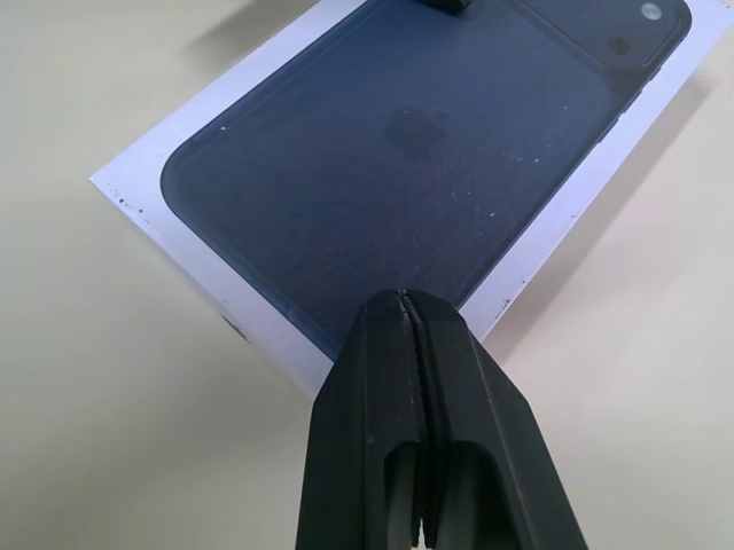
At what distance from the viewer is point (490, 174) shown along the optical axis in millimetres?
112

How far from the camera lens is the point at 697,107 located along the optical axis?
6.67 inches

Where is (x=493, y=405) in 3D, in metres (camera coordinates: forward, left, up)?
(0.064, -0.019, -0.019)

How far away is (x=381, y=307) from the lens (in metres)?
0.081

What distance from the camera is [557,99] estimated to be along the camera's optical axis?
0.122 meters

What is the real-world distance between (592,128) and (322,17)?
7.9 cm

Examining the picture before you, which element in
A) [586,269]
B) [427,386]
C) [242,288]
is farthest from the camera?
[586,269]

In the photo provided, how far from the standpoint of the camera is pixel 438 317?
0.077 meters

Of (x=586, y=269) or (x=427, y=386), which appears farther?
(x=586, y=269)

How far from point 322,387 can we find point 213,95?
0.078 m

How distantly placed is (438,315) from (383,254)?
2.9 cm

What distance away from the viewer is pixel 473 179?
111 millimetres

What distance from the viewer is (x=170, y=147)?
0.341 ft

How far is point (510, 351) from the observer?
0.130 meters

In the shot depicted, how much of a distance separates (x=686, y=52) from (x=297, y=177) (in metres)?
0.123

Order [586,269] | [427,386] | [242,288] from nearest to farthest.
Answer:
[427,386] → [242,288] → [586,269]

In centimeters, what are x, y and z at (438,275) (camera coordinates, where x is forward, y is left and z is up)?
(10.3, -1.8, 0.0)

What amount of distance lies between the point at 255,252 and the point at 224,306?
13mm

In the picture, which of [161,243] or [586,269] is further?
[586,269]

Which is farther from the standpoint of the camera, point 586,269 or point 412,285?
point 586,269

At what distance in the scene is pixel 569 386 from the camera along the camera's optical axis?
0.428 feet

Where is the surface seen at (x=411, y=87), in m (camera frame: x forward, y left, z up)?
(0.116, -0.013, 0.048)

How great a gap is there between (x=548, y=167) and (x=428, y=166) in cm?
3.2
